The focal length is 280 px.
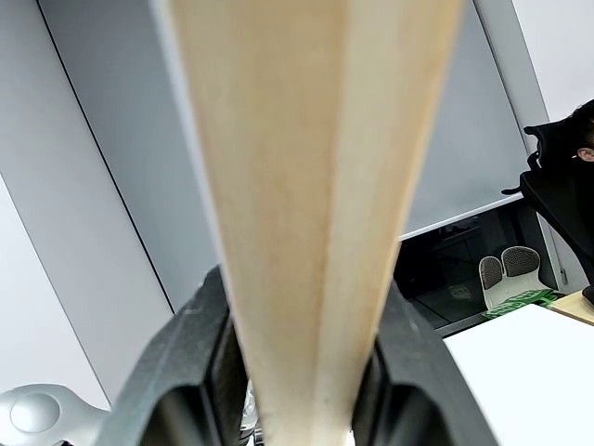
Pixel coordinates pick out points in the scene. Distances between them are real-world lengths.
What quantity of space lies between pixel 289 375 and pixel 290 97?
0.057 meters

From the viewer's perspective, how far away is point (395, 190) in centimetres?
4.9

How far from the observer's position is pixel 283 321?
60mm

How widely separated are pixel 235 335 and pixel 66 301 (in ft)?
3.955

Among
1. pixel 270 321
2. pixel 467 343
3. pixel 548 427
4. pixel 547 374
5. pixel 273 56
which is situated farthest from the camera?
pixel 467 343

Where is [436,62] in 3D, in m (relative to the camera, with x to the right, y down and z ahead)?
(0.020, -0.026, 0.041)

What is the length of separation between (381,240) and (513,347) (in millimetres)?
637

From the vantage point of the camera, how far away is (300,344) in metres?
0.062

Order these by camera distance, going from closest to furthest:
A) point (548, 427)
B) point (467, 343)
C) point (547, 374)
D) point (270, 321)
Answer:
1. point (270, 321)
2. point (548, 427)
3. point (547, 374)
4. point (467, 343)

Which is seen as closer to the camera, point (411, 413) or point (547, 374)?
point (411, 413)

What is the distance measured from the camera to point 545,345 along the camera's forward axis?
494 millimetres

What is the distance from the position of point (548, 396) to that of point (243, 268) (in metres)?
0.557

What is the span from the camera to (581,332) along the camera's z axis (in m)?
0.485

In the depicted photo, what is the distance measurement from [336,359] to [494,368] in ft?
1.899

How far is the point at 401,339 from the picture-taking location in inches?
2.43

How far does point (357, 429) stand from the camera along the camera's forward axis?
0.066 m

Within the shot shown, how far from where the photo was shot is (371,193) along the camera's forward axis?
4.9 cm

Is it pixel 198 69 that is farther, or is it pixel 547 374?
pixel 547 374

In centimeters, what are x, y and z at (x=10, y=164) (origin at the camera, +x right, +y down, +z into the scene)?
(-94.8, -24.6, 91.8)

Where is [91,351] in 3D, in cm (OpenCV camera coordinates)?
(-73.0, 39.9, 100.0)

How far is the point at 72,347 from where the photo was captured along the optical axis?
37.34 inches

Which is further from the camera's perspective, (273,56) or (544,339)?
(544,339)

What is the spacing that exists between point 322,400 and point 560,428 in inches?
19.02
